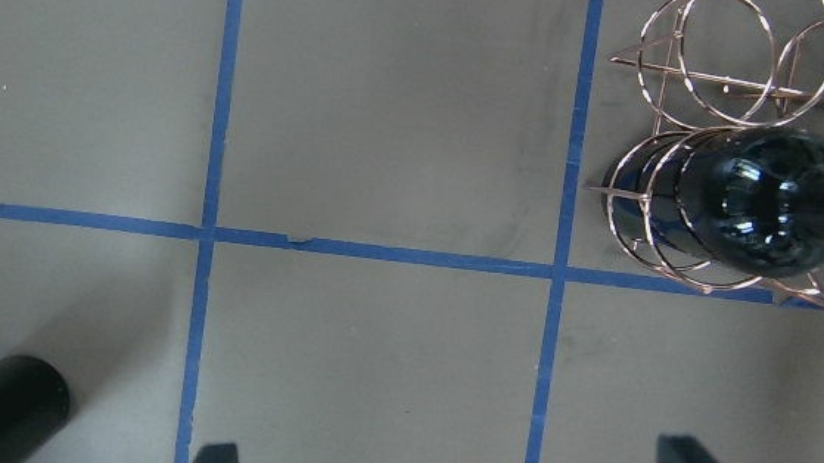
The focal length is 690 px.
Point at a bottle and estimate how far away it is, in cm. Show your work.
Location: (761, 201)
Edges: (734, 130), (734, 266)
Apparent size = 266 − 130 = 136 px
Actual size ≈ 6.4 cm
Depth = focal length × actual size / apparent size = 690 × 6.4 / 136 = 32.5 cm
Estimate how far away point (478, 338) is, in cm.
48.0
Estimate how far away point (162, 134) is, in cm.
46.6
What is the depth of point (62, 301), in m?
0.472
